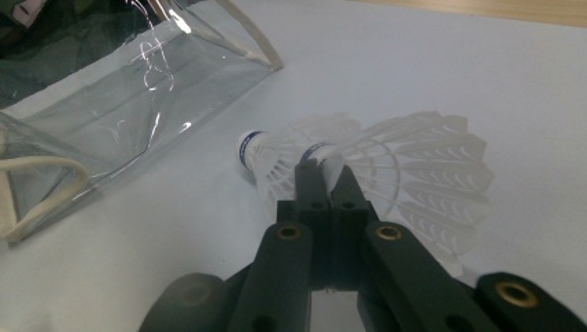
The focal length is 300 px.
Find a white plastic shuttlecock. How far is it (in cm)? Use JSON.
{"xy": [413, 157], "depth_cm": 13.2}
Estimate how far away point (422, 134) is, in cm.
13.8
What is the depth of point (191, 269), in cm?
16.0
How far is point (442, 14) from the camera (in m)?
0.265
